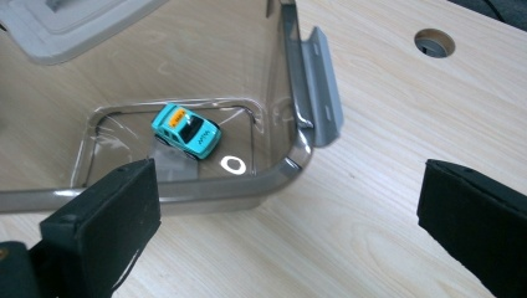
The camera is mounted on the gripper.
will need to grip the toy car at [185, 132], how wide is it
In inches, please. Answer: 1.4 in
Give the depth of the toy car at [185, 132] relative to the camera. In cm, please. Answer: 25.4 cm
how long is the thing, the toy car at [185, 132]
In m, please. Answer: 0.064 m
